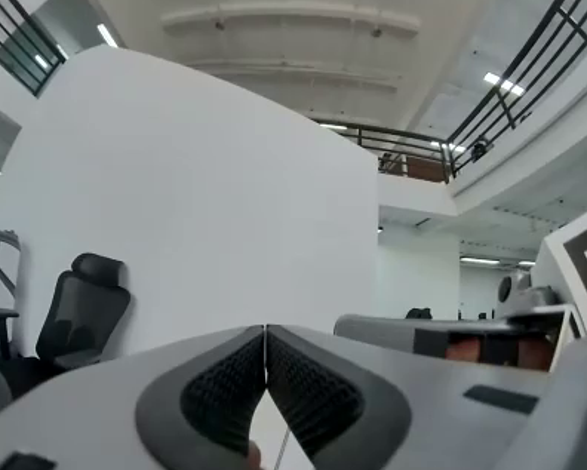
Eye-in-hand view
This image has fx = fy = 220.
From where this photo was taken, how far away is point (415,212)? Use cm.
Depth: 295.0 centimeters.
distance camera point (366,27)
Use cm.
Looks like 331.7 centimeters.
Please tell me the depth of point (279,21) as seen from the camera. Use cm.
338.5 centimeters, roughly.
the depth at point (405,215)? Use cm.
Its depth is about 314.8 centimeters.
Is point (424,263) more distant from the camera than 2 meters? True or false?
True.
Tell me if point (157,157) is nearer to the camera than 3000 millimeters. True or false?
True.
